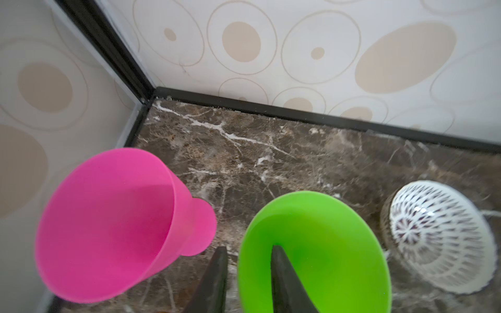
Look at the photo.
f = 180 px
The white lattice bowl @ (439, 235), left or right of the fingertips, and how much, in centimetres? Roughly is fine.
25 centimetres right
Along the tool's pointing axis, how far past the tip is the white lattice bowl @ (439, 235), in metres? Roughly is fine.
0.10 metres
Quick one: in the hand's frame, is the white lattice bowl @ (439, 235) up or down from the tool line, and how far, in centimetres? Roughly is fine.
10 centimetres down
